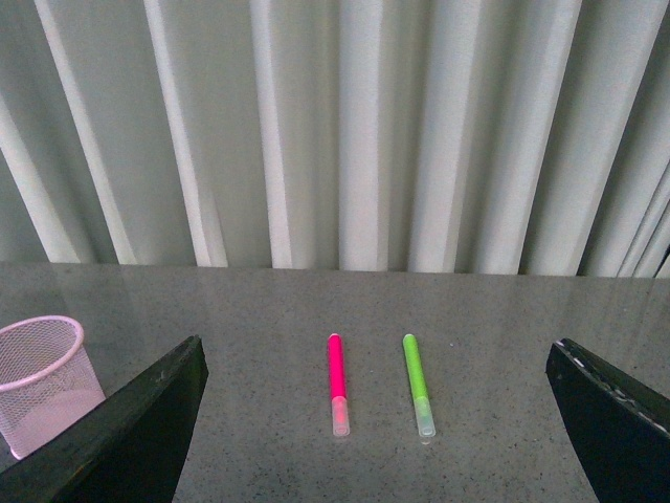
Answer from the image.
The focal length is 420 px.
Depth estimate for the green marker at (420, 392), please. Report lengths in cm.
42.3

Looking through the gripper camera, what's the vertical distance between the gripper's aim line and the green marker at (420, 392)? Report lengths in cm.
down 26.2

Across and up/down, how far is the pink pen at (336, 355) from where the TCP is pointing? Report lengths in cm.
left 0.8; down 26.3

The pink pen at (336, 355) — how far ahead of the fingertips along the approach axis? Report lengths in cm.
27.6

